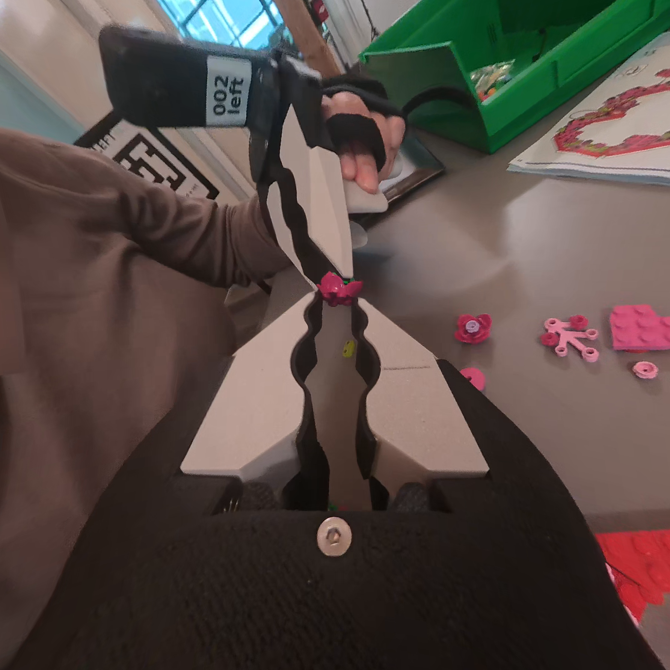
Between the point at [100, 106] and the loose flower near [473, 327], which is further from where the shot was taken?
The point at [100, 106].
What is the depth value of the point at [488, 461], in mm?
66 millimetres.
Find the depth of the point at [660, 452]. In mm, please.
119 millimetres.
